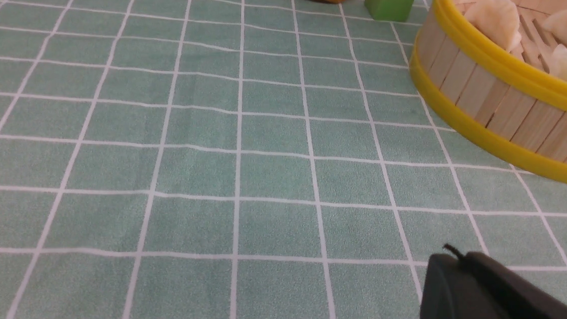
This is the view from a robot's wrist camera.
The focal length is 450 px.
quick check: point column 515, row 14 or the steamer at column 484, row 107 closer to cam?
The steamer at column 484, row 107
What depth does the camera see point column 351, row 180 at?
About 29.3 centimeters
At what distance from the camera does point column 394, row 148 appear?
About 32.3 centimeters
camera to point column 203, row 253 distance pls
About 23.9 centimeters
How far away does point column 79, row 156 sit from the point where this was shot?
About 27.1 centimeters
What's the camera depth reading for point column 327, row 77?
About 37.2 centimeters
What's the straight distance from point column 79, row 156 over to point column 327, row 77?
About 19.7 centimeters
